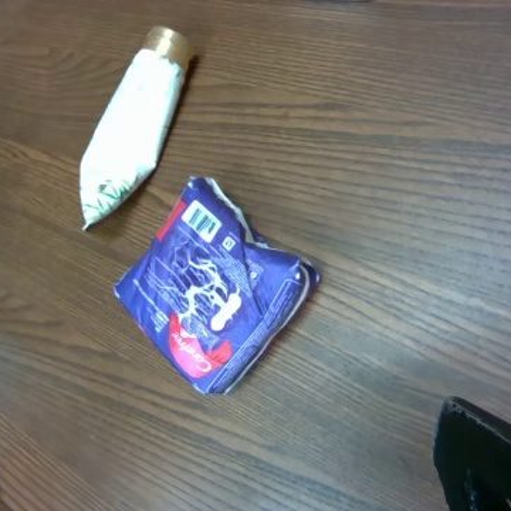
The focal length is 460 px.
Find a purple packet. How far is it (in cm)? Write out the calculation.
Position in the image: (216, 290)
Opposite edges: (153, 239), (270, 341)
Apparent size = √((270 − 153)² + (341 − 239)²) = 155 px
True size ≈ 12.3 cm
Distance = focal length × true size / apparent size = 460 × 12.3 / 155 = 36.5 cm
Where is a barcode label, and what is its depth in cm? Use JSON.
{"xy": [196, 217], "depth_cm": 36.1}
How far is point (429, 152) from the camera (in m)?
0.35
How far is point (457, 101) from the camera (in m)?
0.35
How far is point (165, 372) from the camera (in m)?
0.42
